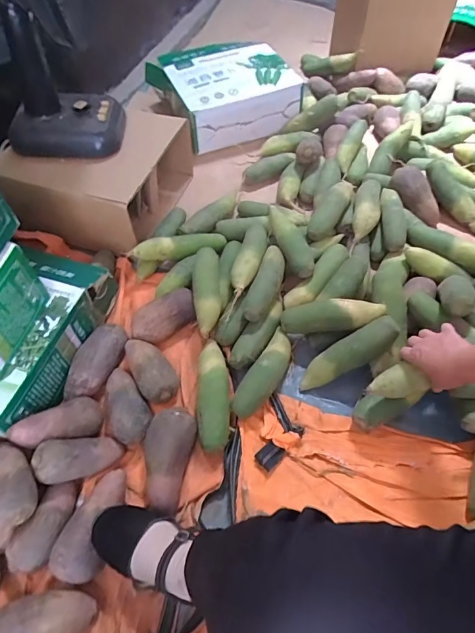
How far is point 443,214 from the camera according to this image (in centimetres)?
104.1

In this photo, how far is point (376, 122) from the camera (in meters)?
1.26

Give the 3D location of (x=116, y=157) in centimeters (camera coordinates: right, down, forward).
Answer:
(-28.6, -37.4, 95.1)

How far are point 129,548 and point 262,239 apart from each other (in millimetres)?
663

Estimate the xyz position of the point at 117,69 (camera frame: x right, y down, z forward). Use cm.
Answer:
(-39.7, -81.6, 133.6)

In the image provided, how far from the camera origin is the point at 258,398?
0.72 meters

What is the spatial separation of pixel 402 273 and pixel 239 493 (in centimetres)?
56.9

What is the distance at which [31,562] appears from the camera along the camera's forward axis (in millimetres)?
576

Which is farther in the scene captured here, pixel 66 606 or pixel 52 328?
pixel 52 328

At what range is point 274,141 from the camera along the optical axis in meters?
1.19

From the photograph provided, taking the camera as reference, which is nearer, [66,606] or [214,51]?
[66,606]

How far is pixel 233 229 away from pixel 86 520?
0.68m

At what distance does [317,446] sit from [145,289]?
51.6 centimetres

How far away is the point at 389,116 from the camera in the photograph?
1.27 meters

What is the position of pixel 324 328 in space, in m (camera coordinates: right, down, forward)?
(0.170, 0.024, 0.787)

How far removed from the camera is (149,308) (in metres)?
0.81

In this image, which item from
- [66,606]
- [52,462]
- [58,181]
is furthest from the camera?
[58,181]

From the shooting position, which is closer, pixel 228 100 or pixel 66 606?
pixel 66 606

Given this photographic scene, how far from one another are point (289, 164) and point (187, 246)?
1.404 ft

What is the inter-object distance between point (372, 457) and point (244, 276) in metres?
0.42

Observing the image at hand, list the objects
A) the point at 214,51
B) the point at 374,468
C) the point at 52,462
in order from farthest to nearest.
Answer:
1. the point at 214,51
2. the point at 374,468
3. the point at 52,462

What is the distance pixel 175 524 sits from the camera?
0.59 metres

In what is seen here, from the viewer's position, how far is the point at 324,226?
3.074ft
